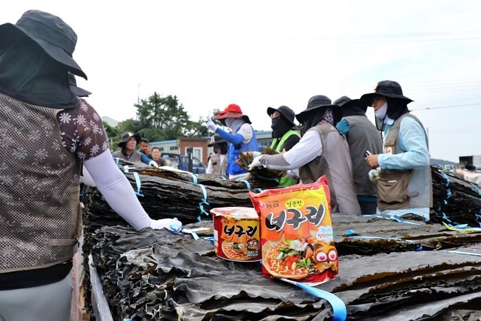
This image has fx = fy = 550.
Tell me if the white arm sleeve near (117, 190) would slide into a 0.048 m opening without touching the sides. no
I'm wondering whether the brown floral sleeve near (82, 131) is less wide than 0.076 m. no
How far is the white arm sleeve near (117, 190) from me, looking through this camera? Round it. roughly 1.8 m
